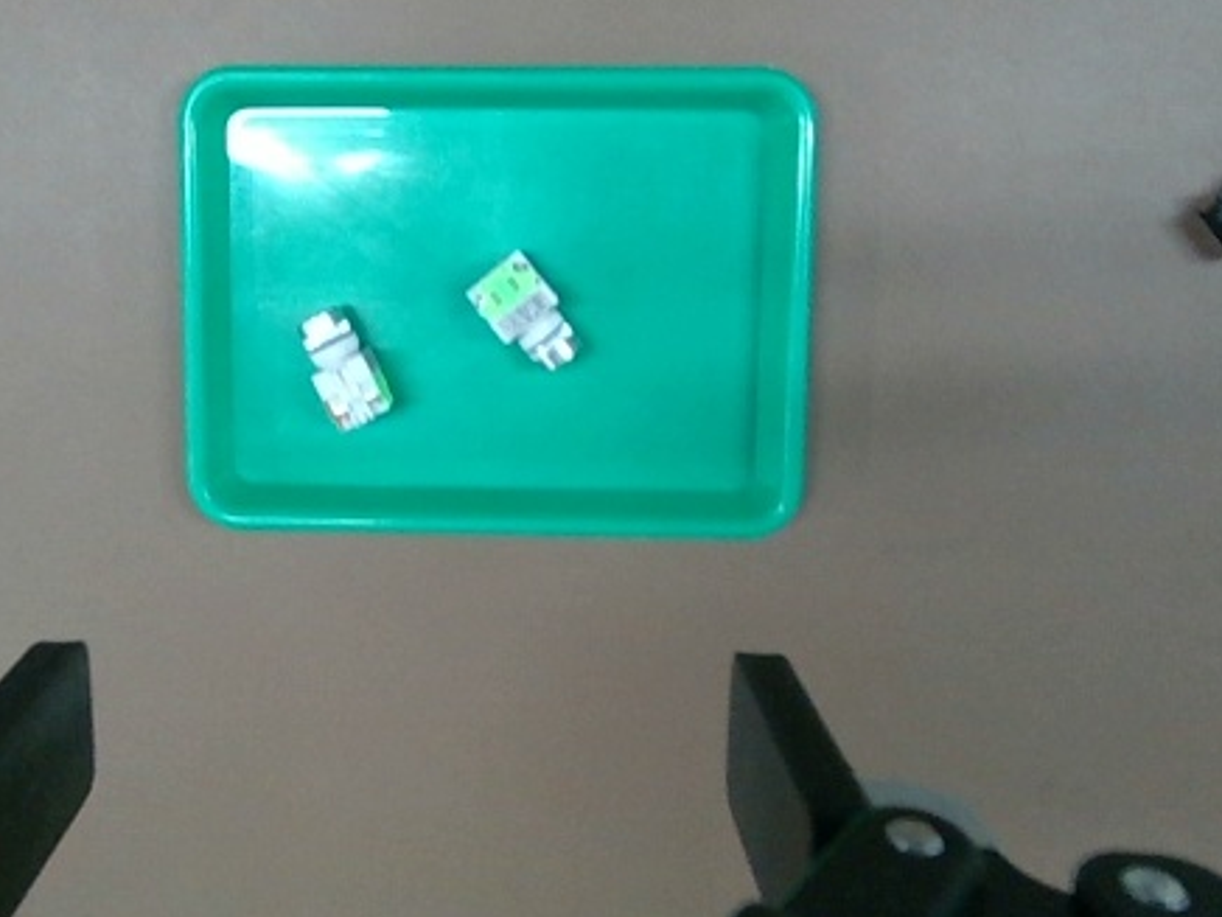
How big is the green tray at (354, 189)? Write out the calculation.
Actual size: about 33.6 cm
Edge pixels: (186, 302), (808, 302)
Size in the image = 808 - 186 = 622 px
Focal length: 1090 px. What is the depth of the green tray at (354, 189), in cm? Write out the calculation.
Distance from the camera = focal length * actual size / size in the image = 1090 * 33.6 / 622 = 58.9 cm
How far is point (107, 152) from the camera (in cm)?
60.5
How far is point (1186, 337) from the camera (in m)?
0.600
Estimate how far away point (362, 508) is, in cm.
60.6
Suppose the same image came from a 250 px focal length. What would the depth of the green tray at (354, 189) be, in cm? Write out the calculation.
Distance from the camera = focal length * actual size / size in the image = 250 * 33.6 / 622 = 13.5 cm
